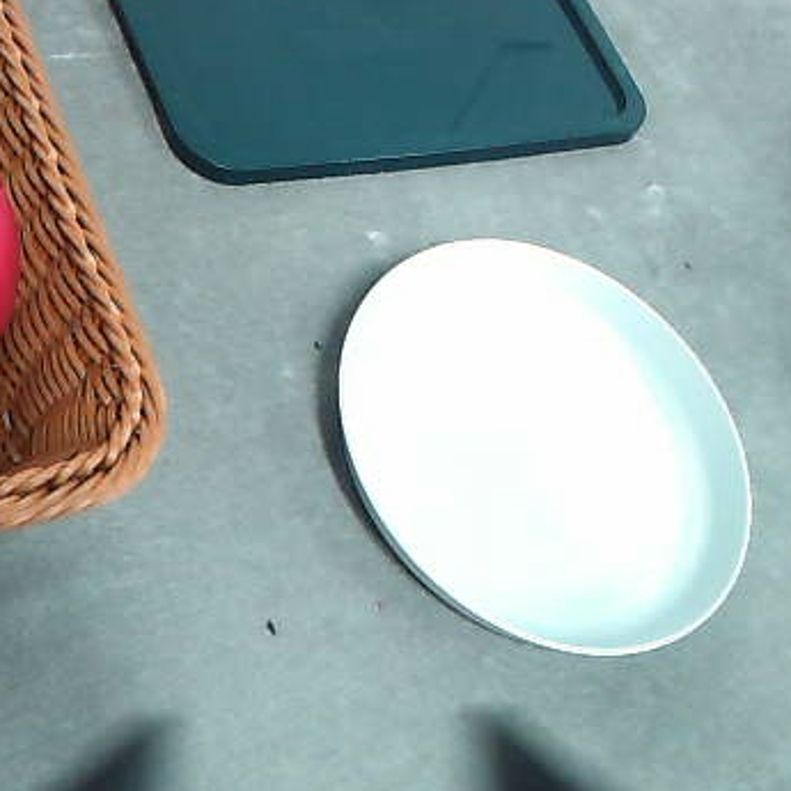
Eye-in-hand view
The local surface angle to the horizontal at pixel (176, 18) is 2°.
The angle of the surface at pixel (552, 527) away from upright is 90°.
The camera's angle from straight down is 39°.
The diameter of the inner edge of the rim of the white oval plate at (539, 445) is 174 millimeters.
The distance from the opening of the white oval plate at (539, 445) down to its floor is 13 millimeters.
